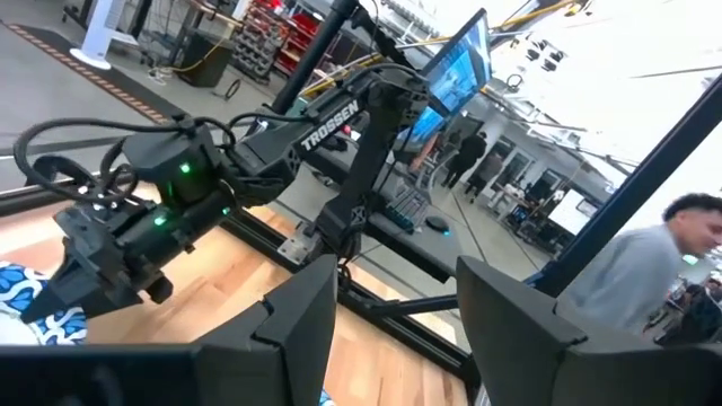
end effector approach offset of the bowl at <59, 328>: 0.213 m
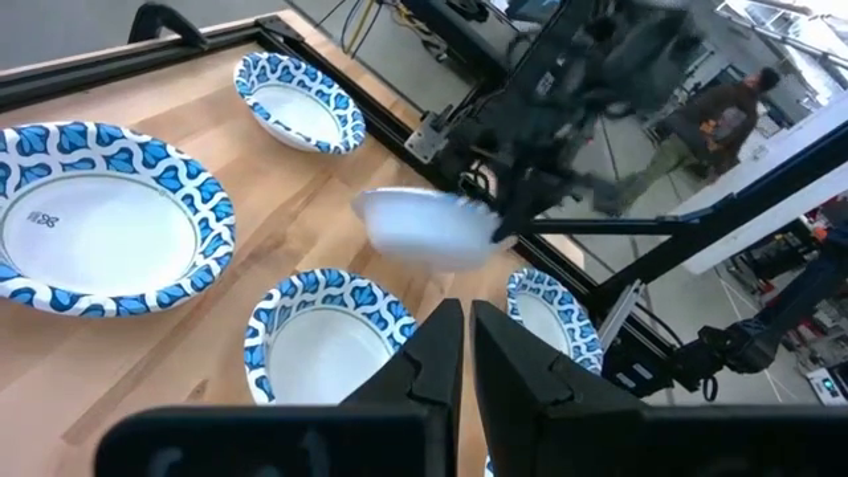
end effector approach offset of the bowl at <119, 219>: 0.284 m
